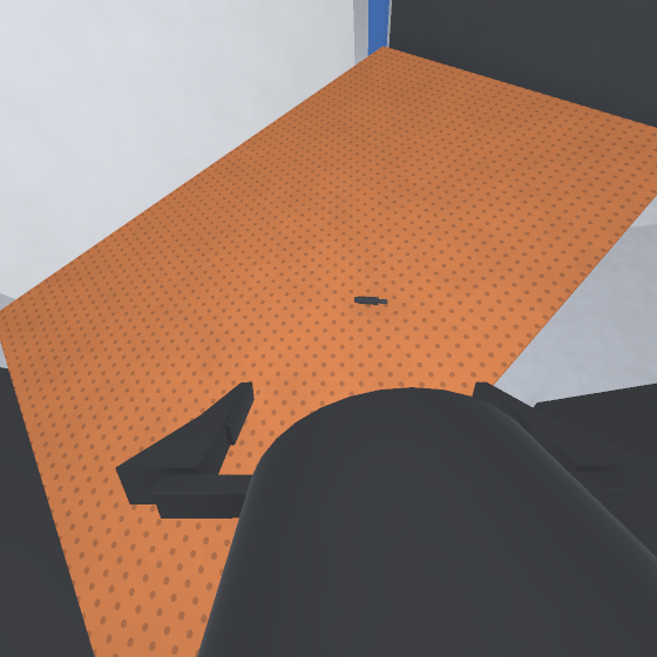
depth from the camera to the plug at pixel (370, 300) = 298mm
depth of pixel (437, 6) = 458mm
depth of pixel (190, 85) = 443mm
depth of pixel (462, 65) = 487mm
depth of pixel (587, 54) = 373mm
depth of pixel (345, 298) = 313mm
